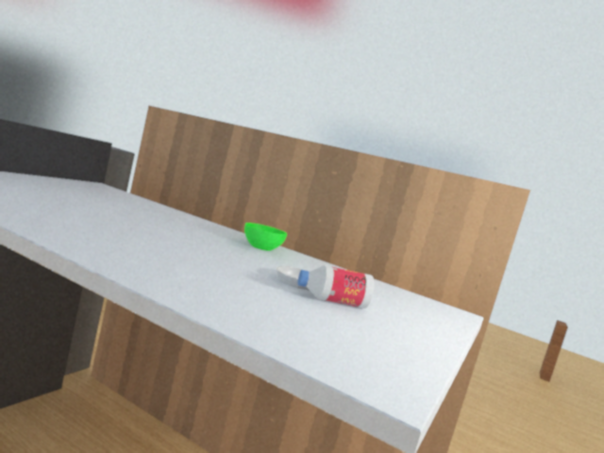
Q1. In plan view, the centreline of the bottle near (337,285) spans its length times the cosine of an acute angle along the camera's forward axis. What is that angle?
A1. 79°

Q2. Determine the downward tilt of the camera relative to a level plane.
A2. 6°

